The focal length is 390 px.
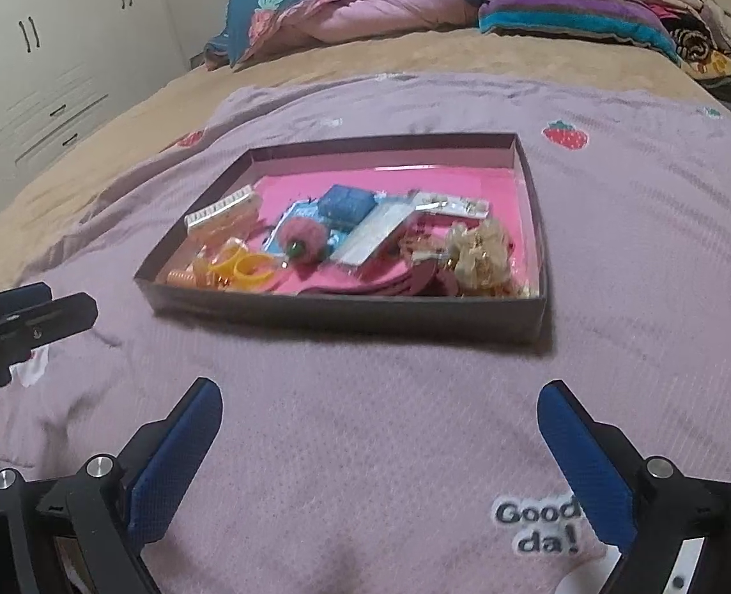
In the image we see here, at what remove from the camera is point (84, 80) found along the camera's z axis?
5.426ft

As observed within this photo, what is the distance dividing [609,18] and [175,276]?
1231 millimetres

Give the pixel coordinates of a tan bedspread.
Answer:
(318, 60)

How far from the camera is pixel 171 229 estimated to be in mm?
325

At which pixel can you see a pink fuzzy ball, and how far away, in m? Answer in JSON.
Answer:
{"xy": [306, 238], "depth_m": 0.290}

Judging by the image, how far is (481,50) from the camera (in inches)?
30.63

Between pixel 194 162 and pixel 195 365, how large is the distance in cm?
34.7

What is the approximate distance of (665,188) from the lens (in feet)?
0.954

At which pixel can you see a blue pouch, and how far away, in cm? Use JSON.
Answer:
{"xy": [344, 204], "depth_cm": 31.7}

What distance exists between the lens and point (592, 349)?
205mm

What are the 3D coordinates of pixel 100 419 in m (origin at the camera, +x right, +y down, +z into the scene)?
(-0.197, 0.094, 0.233)

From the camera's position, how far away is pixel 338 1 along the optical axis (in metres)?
1.034

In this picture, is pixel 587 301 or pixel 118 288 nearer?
pixel 587 301

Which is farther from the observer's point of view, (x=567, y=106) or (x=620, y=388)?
(x=567, y=106)

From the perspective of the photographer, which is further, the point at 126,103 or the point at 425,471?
the point at 126,103

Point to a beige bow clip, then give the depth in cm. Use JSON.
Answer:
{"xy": [479, 252], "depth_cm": 22.2}

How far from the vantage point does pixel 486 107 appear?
48.1 cm

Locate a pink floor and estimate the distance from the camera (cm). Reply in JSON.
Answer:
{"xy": [361, 409], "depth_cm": 21.2}

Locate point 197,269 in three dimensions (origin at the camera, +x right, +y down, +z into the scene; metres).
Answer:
(-0.127, -0.020, 0.277)

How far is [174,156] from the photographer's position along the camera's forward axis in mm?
528

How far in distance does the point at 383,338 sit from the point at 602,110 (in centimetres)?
47.2

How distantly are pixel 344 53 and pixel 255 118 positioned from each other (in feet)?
1.909
